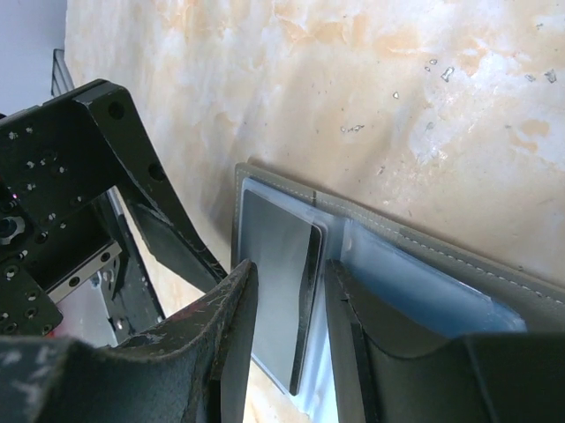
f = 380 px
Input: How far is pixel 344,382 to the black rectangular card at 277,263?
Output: 0.083 metres
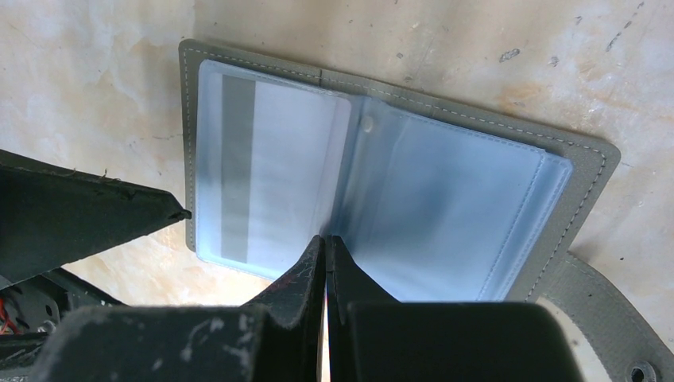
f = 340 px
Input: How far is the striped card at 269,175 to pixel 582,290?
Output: 0.126 metres
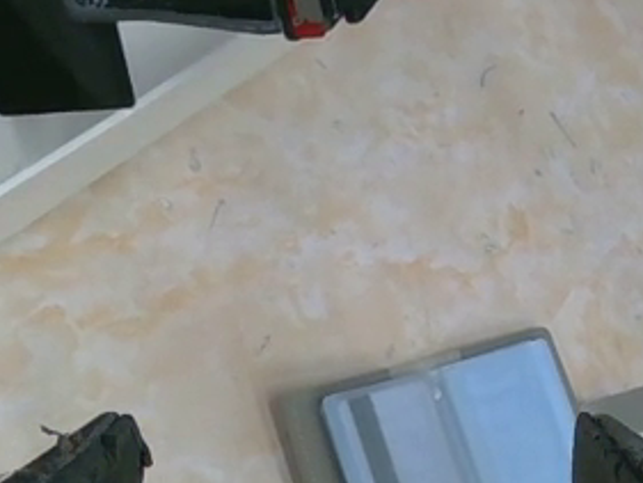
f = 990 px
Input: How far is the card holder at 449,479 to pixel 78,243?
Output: 0.178 metres
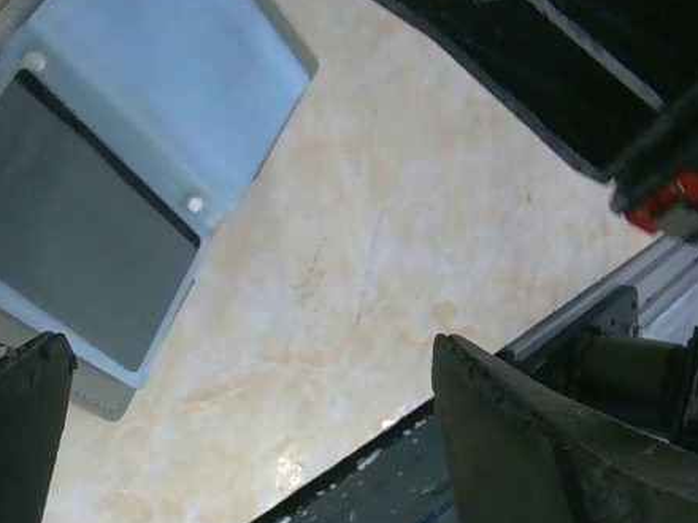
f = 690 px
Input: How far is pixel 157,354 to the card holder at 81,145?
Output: 0.082 metres
